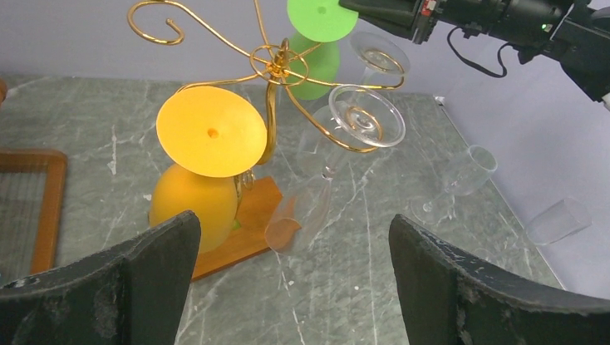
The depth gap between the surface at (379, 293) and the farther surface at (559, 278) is 203 mm.
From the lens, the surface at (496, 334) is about 64 mm away.
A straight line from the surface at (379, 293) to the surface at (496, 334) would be 562 mm long.
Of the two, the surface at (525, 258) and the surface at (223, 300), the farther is the surface at (525, 258).
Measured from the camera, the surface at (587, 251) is 747 mm away.
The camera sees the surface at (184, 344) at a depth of 454 mm.
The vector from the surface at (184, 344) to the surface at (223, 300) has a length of 74 mm.
